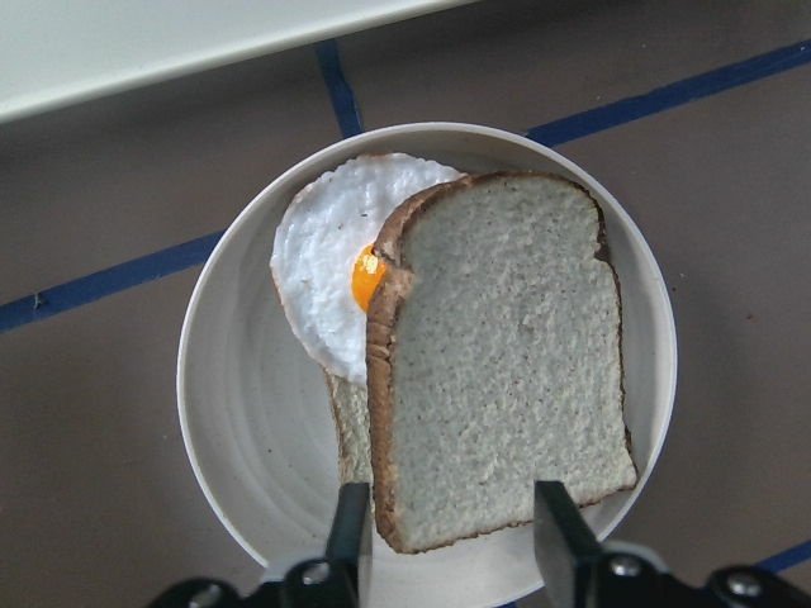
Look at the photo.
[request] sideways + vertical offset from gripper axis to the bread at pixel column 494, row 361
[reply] 0.8 inches to the right, 1.3 inches up.
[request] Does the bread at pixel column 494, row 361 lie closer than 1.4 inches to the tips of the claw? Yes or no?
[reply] No.
